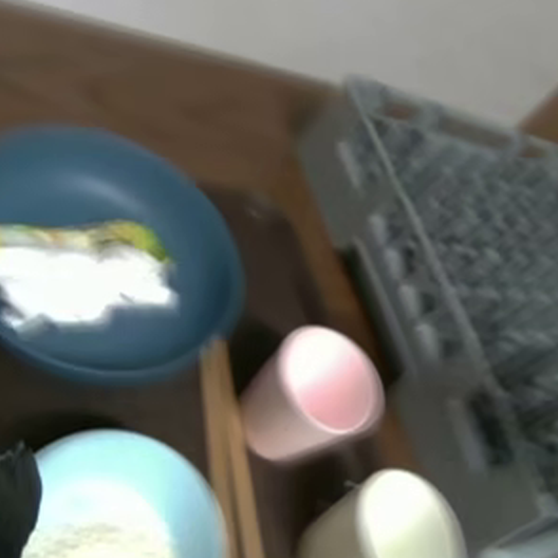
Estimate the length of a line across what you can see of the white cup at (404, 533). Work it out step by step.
True size ≈ 10.2 cm
Edges: (304, 533), (460, 533)
Apparent size = 460 − 304 = 156 px
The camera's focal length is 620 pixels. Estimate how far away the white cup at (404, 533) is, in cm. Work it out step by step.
Depth = focal length × true size ÷ apparent size = 620 × 10.2 ÷ 156 = 40.5 cm
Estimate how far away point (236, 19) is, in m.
0.687
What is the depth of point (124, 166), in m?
0.482
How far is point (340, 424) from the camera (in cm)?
41.4
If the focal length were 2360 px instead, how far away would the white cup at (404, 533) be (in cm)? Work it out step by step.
Depth = focal length × true size ÷ apparent size = 2360 × 10.2 ÷ 156 = 154.3 cm
